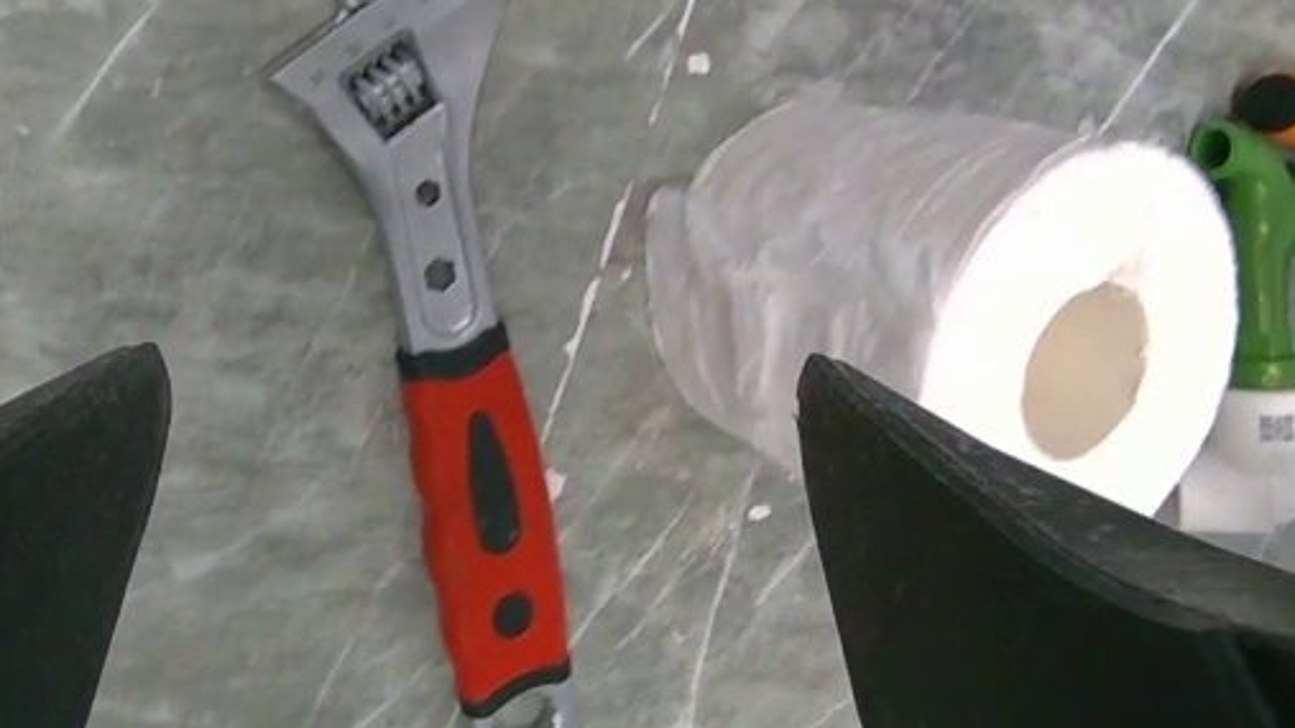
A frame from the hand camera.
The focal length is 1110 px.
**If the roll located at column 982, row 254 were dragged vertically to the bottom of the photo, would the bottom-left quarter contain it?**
No

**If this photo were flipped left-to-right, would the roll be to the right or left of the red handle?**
Left

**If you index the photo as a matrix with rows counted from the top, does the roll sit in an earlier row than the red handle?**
Yes

